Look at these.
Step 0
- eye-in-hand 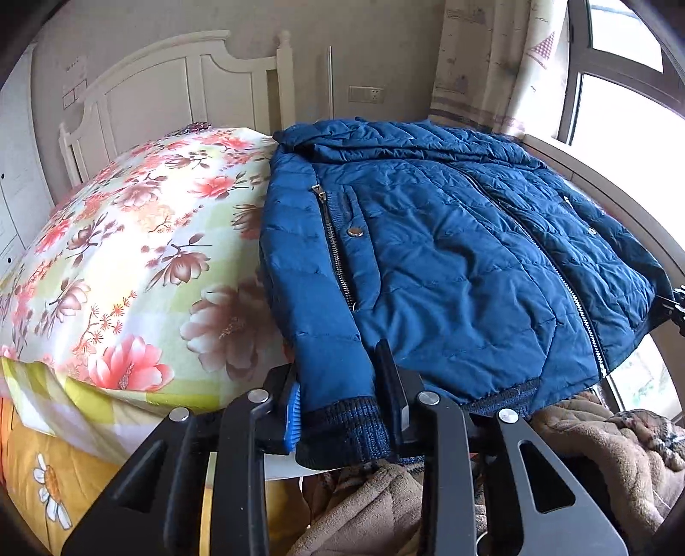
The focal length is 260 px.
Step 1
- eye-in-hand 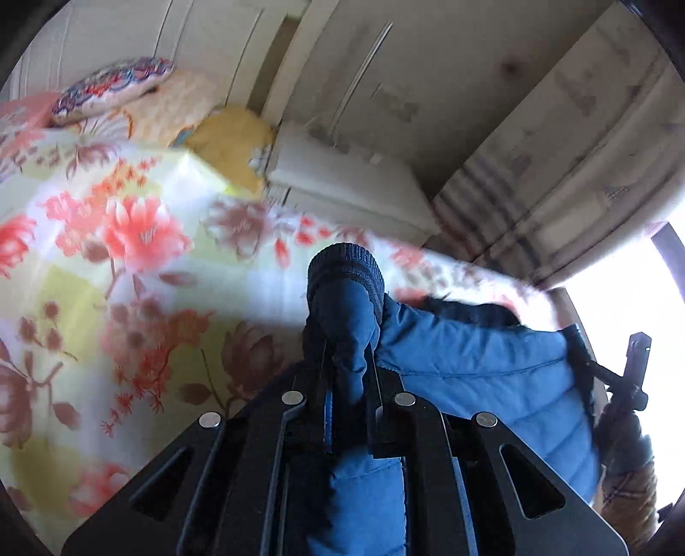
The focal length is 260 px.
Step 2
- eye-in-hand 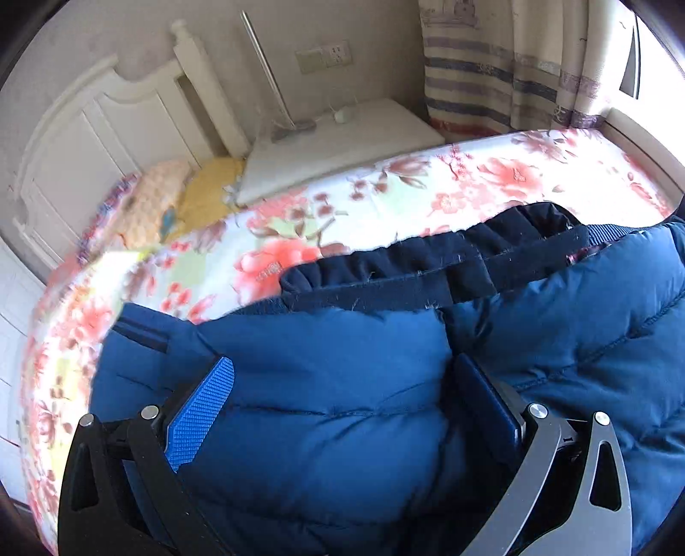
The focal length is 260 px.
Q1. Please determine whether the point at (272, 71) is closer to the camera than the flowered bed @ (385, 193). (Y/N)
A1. N

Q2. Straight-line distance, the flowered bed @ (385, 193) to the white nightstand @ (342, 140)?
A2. 0.482 m

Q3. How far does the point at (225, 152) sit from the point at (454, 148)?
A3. 0.824 m

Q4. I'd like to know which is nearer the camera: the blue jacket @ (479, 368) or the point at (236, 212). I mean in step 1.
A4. the blue jacket @ (479, 368)

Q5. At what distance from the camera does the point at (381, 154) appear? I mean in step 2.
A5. 0.545 m

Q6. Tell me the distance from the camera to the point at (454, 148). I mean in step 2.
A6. 0.238 m

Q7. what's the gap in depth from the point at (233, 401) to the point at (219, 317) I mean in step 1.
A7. 0.028 m

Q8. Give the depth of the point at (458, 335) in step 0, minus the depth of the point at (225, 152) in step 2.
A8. -0.641 m

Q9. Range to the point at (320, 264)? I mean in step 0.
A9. 0.161 m

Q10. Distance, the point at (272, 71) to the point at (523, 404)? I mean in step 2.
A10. 0.907 m

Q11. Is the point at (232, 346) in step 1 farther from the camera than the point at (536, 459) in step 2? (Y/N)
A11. Y

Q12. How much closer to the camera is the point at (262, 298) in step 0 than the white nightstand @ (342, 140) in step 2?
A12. 0.423 m

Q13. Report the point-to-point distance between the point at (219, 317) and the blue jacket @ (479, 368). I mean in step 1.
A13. 0.219 m

